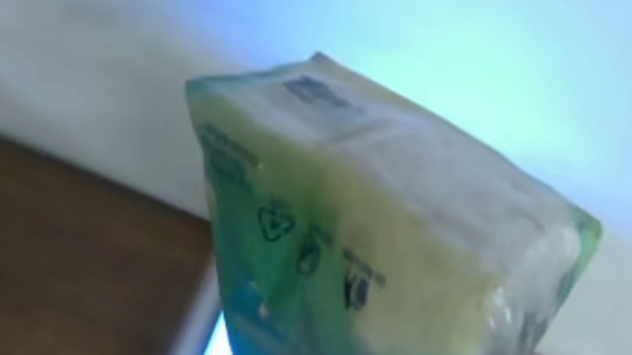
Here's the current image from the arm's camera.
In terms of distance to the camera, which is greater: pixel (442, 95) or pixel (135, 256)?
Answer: Pixel (135, 256)
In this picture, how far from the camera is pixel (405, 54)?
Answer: Approx. 0.217 m
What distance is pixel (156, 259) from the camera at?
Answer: Approx. 0.327 m
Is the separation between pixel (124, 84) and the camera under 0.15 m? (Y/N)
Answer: N
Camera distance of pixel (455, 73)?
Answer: Approx. 0.213 m
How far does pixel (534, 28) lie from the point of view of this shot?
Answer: Approx. 0.188 m
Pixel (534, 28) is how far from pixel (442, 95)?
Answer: Approx. 0.045 m
